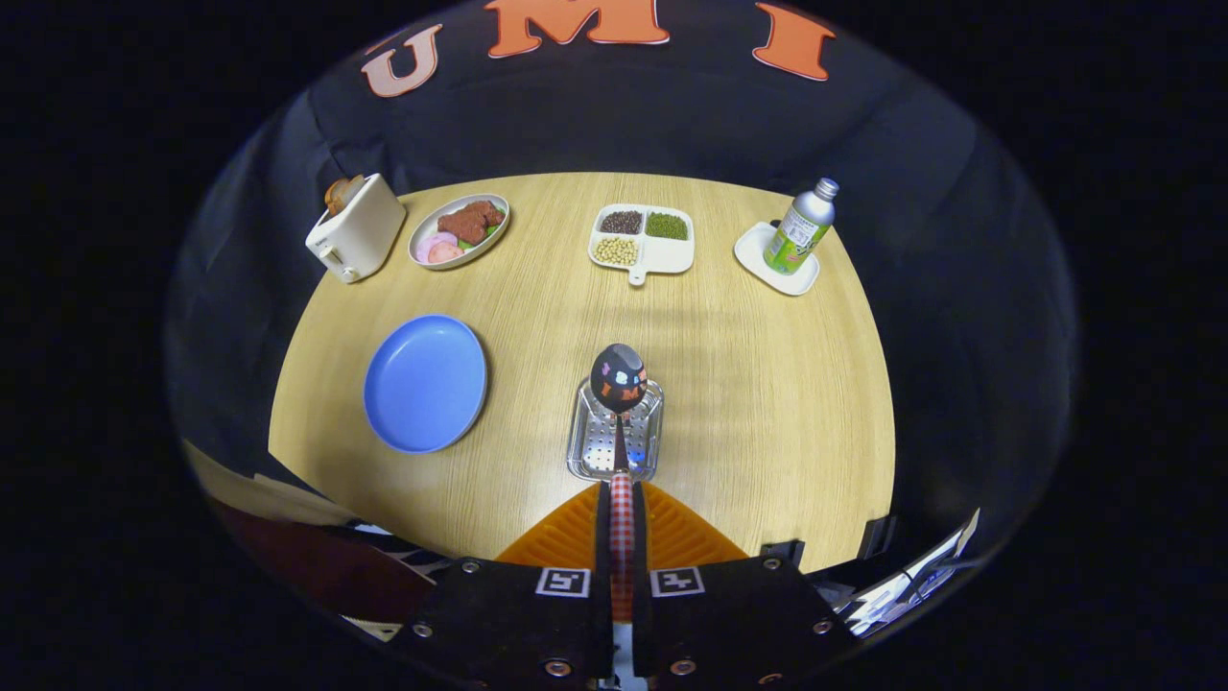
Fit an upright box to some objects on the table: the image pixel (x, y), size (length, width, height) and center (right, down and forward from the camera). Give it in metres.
1. blue plate: [425, 387]; [0.213, 0.205, 0.017]; [-0.264, 0.054, 0.364] m

